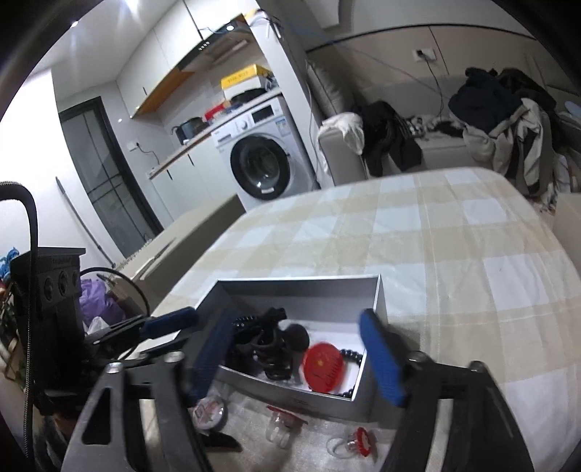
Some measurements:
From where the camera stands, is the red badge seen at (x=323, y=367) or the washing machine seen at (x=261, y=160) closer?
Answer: the red badge
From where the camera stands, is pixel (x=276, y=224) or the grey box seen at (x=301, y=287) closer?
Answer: the grey box seen at (x=301, y=287)
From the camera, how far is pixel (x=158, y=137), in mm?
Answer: around 1983 mm
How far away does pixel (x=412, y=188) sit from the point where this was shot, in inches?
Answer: around 15.2 in
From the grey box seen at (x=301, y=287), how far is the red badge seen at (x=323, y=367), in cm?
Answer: around 7.4 cm
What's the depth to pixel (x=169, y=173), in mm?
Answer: around 1846 mm
